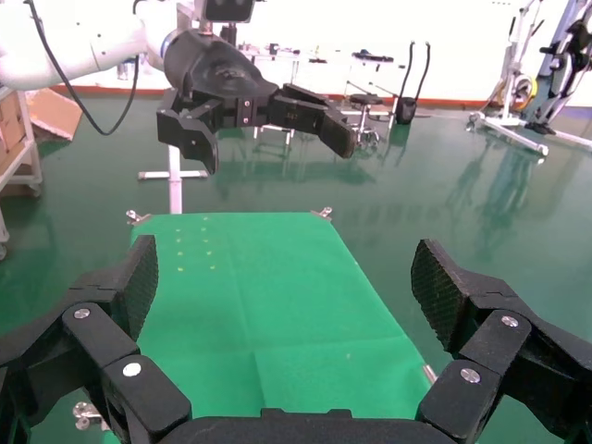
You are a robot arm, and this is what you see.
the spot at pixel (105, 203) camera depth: 2.448 meters
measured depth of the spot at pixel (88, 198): 2.492 meters
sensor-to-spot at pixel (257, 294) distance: 0.948 meters
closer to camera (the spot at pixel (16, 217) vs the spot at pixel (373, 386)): The spot at pixel (373, 386)
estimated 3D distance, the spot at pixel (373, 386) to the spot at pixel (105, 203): 2.202 meters
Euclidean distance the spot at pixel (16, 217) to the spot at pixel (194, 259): 1.823 meters
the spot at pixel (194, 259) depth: 1.046 meters
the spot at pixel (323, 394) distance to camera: 0.723 meters
